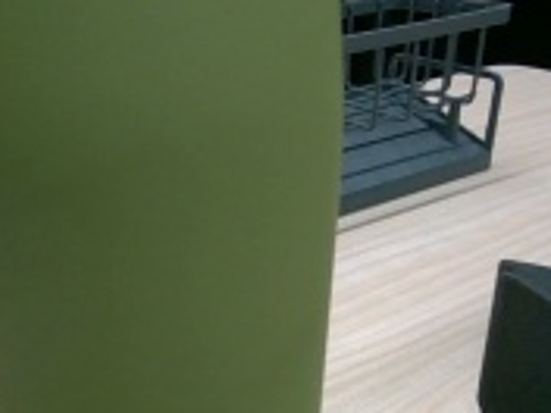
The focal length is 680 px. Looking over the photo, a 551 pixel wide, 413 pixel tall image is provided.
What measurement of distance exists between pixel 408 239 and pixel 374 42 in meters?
0.109

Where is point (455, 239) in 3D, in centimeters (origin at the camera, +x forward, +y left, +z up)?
(39.9, -9.6, -1.9)

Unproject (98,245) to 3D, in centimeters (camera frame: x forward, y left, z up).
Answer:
(9.1, 2.4, -0.5)

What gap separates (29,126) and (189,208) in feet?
0.078

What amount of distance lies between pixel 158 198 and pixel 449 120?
400mm

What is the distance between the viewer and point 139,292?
95 mm

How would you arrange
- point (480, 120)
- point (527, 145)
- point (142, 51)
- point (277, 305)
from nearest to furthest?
point (142, 51) → point (277, 305) → point (527, 145) → point (480, 120)

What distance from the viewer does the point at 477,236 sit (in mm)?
402

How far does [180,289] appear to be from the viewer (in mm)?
97

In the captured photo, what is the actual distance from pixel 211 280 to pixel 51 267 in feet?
0.075

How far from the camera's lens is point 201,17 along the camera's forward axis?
0.281ft

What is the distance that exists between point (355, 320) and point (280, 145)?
23.2 cm

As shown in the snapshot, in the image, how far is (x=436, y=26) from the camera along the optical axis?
0.403 metres

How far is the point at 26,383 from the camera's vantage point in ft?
0.335

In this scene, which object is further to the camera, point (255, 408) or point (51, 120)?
point (255, 408)

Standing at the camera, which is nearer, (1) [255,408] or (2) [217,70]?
(2) [217,70]

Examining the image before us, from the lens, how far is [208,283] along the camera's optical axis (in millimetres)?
98

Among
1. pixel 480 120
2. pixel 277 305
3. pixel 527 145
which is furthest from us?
pixel 480 120

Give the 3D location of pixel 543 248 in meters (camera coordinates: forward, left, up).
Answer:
(0.391, -0.138, -0.023)

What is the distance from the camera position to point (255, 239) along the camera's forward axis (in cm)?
9.9

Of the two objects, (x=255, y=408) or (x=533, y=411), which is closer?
(x=533, y=411)

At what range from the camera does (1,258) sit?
0.094 m
